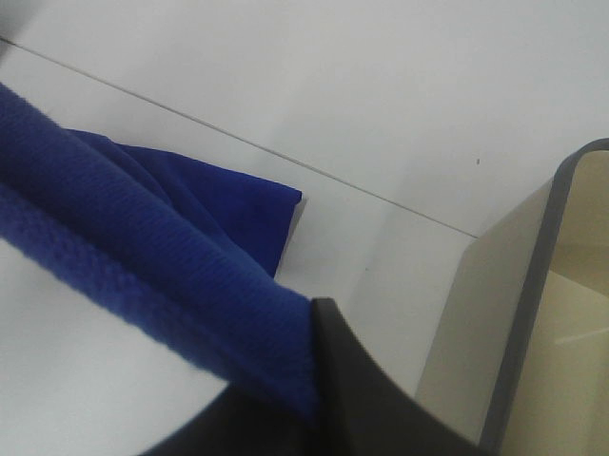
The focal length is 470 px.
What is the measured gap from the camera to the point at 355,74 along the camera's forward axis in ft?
1.916

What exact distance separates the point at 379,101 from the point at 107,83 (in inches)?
12.41

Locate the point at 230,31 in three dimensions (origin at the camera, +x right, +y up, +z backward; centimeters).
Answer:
(-9.0, 22.0, -58.3)

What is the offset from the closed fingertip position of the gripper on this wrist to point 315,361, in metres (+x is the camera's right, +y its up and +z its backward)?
(0.002, 0.002, 0.028)

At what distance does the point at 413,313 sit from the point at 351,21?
371 mm

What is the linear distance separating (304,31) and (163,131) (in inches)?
8.54

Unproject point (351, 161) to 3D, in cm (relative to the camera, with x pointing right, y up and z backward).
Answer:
(5.4, 5.7, -54.4)

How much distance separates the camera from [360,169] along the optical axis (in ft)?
1.778

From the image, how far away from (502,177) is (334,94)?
0.220m

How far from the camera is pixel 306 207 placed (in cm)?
52.0

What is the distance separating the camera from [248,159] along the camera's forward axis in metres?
0.532

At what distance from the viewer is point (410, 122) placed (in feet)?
1.872

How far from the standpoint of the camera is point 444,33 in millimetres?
620

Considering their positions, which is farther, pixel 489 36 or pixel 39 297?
pixel 489 36

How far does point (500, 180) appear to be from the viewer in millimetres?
557

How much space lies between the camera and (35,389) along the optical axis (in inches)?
17.11

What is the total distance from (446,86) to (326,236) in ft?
0.821

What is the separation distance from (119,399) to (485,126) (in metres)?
0.497

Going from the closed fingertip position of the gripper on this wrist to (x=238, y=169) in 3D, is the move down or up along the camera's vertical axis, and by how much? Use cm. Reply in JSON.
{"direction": "up", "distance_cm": 7.8}

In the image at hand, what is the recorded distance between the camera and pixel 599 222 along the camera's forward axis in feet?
1.288

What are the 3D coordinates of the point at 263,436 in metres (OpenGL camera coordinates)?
(-0.006, -0.030, -0.064)

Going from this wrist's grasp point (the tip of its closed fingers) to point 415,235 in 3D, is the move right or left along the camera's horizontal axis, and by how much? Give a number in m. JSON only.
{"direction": "right", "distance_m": 0.122}

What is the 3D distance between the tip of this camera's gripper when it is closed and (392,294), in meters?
0.394

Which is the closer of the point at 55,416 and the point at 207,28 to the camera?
the point at 55,416
